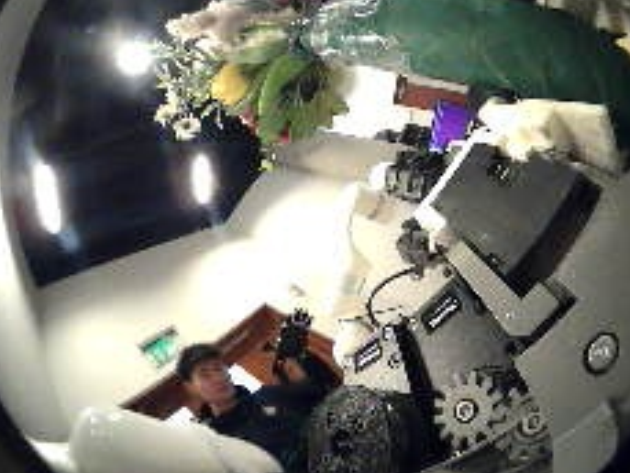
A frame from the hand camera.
What's the distance from my viewpoint to the point at 177,287? (Unit: m) -> 1.81 m
Depth estimate for the point at 221,339, please. (Unit: m) -> 1.53 m
Where along the depth axis is the point at 353,152, counting from the camera? (Unit: m) -> 2.58 m
In terms of depth, which comes first from the camera: the point at 403,89 or the point at 182,309? -> the point at 182,309
Need depth of the point at 370,81 from the camera. (Unit: m) -> 3.46 m
Guess how far the point at 405,188 is from the lens. (Unit: m) -> 0.31 m
How far off is the point at 182,309 from the point at 370,81? (Unit: m) -> 4.82 m
